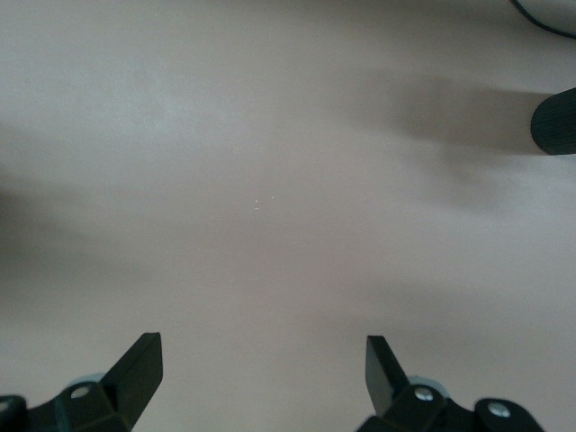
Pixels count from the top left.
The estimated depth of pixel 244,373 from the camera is 60.0 cm.
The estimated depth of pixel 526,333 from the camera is 58.7 cm.
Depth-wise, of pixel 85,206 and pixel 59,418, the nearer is pixel 59,418.
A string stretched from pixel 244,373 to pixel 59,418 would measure 54.5 cm.
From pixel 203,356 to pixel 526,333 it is 55.4 cm.
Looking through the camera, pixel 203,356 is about 59.8 cm away.
